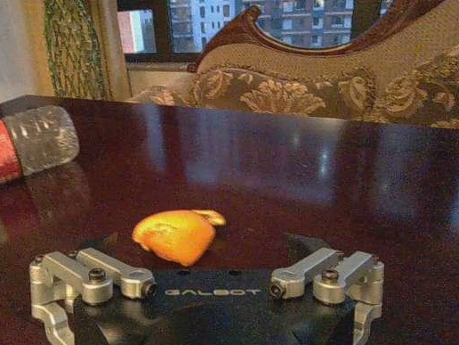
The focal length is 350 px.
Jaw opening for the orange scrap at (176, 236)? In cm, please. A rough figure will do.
4 centimeters
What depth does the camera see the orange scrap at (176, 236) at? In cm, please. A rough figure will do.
21 centimeters
